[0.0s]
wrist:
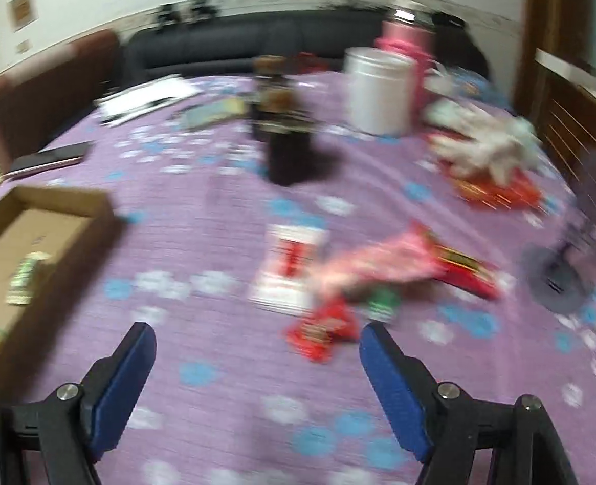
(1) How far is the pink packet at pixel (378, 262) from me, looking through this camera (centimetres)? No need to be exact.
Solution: 20 cm
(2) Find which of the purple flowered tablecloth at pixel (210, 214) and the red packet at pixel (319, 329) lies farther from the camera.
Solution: the purple flowered tablecloth
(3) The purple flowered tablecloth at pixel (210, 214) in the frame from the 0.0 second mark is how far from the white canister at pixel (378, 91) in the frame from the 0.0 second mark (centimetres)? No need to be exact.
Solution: 26 cm
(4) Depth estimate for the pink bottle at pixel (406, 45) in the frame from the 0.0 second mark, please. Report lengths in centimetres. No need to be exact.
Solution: 38 cm
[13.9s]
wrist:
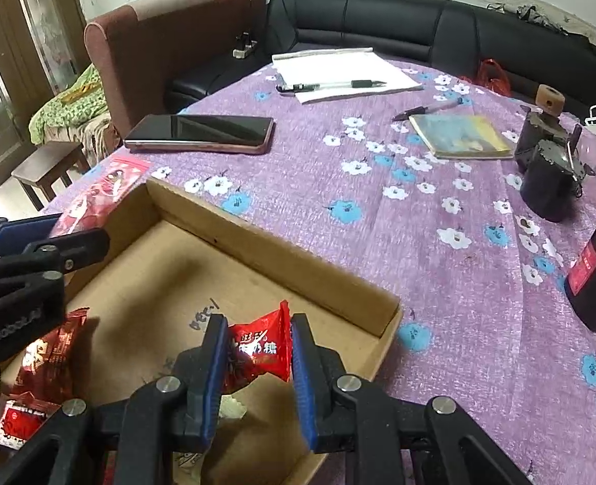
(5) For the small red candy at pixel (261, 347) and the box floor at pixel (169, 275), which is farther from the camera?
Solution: the box floor
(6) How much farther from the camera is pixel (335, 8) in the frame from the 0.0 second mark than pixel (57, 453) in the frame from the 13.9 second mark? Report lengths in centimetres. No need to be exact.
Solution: 117 cm
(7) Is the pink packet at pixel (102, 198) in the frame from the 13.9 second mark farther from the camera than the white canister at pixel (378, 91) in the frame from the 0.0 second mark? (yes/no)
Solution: no
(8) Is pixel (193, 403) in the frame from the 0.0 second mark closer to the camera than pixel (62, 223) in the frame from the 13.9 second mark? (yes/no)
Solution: no
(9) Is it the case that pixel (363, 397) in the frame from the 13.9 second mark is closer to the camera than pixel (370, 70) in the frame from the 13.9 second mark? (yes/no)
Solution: yes
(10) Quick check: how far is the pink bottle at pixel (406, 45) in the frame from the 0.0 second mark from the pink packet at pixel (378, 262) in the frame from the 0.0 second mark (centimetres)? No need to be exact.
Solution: 36 cm
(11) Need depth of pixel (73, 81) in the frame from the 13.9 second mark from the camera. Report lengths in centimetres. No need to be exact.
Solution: 220 cm
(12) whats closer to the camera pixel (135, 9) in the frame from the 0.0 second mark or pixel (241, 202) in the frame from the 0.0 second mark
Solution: pixel (241, 202) in the frame from the 0.0 second mark
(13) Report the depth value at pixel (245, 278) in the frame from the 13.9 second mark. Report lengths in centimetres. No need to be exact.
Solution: 20 cm
